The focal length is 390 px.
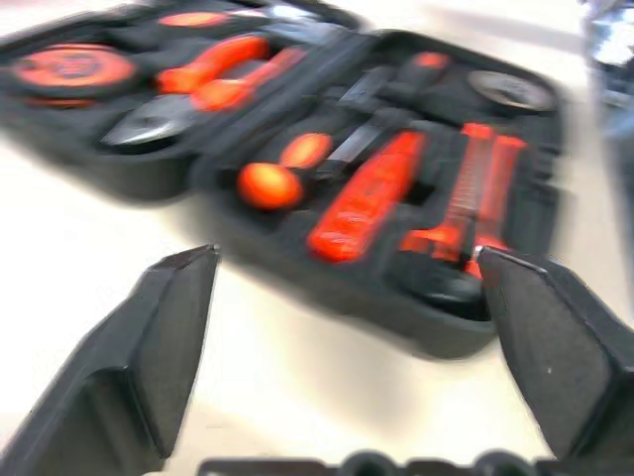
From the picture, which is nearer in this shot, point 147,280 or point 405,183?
point 147,280

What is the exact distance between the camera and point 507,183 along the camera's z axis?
0.19 meters

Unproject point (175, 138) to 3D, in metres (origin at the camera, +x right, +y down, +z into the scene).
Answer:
(-0.067, -0.048, 0.184)

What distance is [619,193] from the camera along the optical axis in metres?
0.23

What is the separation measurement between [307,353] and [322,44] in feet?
0.72

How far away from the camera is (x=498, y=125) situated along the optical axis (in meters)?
0.24

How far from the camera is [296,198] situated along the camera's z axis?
0.587 feet

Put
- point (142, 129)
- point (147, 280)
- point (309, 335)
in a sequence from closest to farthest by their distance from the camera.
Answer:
point (147, 280) → point (309, 335) → point (142, 129)

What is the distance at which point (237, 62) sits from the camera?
9.99 inches

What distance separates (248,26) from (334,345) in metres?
0.25

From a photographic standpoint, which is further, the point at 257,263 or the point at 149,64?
the point at 149,64

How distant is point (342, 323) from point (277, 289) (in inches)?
1.19

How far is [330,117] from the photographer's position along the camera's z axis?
216 millimetres

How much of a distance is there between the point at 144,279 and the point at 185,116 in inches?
5.67

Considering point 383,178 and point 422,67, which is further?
point 422,67

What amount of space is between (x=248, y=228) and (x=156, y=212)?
0.189ft

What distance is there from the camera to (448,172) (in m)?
0.20

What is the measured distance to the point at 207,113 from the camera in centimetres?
20.0

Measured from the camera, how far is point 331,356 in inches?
5.74

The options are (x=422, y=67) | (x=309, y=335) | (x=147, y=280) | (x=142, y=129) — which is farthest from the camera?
(x=422, y=67)

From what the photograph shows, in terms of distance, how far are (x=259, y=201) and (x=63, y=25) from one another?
0.18 metres

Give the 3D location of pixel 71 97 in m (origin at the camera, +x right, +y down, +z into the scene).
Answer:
(-0.124, -0.072, 0.196)

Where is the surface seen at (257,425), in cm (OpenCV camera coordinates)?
(-2.0, 6.1, 12.7)
